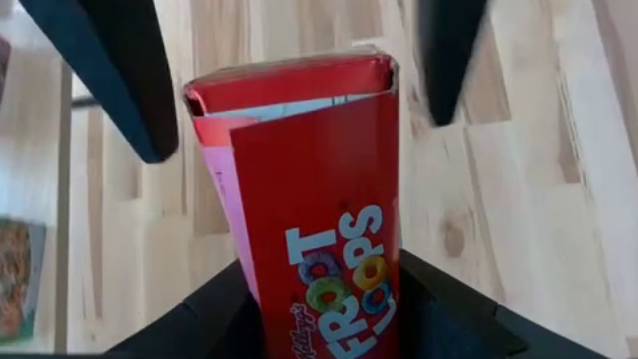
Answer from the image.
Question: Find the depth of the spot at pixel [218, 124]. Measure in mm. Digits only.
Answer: 73

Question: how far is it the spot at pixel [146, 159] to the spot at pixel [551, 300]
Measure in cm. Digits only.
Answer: 37.3

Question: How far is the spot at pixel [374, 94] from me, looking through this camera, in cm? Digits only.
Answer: 7.3

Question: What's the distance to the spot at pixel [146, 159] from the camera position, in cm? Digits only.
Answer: 8.7

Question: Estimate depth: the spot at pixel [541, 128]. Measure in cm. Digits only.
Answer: 39.6

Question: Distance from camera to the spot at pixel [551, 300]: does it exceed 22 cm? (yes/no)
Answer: Yes

